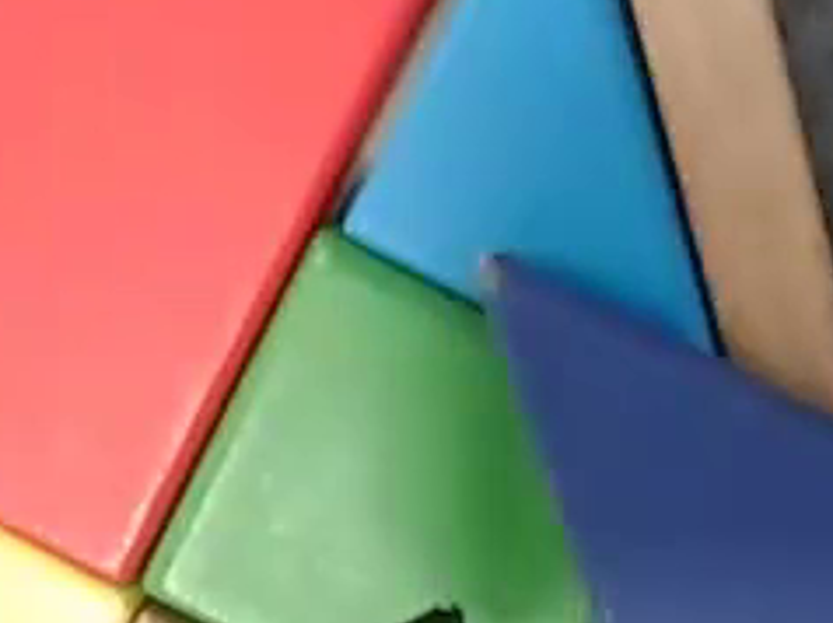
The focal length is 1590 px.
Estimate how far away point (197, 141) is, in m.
0.122
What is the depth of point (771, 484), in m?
0.122
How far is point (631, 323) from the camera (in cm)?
12.2
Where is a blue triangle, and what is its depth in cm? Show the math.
Pixel: (519, 148)
Edges: (380, 141), (641, 74)
Size in the image = √((641 - 380)² + (141 - 74)²) = 269 px
Actual size ≈ 2.1 cm
Distance from the camera = focal length · actual size / size in the image = 1590 · 2.1 / 269 = 12.4 cm
